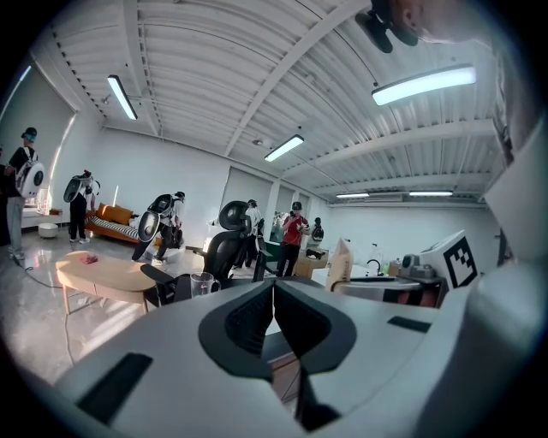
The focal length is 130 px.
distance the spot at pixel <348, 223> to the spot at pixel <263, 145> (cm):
446
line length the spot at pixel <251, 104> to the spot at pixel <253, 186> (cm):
259
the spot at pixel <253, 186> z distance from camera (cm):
403
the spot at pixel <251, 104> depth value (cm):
155
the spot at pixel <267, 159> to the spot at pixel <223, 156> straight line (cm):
146
